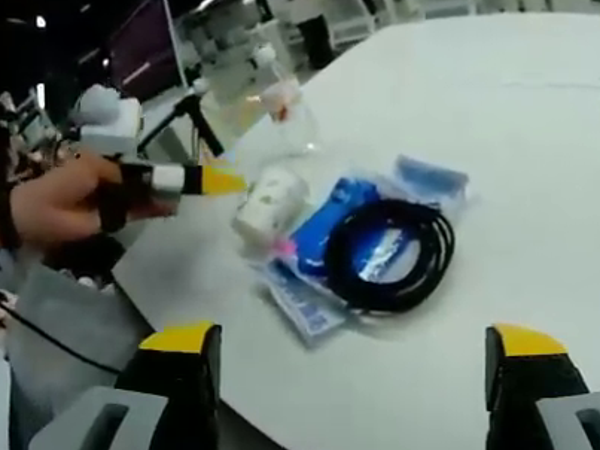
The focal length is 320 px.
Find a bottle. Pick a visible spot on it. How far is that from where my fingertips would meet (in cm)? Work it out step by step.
Where the fingertips would meet: pixel (369, 310), depth ≈ 12.8 cm
Bottle: pixel (282, 97), depth ≈ 44.7 cm
Forward = object depth − fingertip depth = 44.7 − 12.8 = 31.9 cm
Right of the fingertips ≈ -10.2 cm
Down from the fingertips ≈ -17.9 cm
Straight-line distance = √(forward² + right² + down²) = √(31.9² + (-10.2)² + (-17.9)²) = 38.0 cm
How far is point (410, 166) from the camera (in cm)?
34.7
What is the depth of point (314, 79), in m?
0.831
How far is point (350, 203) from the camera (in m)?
0.335
